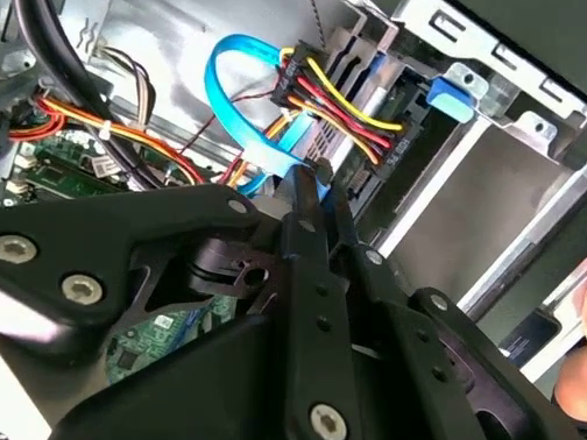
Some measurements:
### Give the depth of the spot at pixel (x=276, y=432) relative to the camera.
2.5 inches

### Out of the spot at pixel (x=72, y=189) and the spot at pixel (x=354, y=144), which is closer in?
the spot at pixel (x=354, y=144)

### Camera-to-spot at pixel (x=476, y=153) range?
10.7 inches

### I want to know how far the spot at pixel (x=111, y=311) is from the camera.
2.7 inches

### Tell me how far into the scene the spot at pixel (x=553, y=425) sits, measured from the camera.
3.6 inches

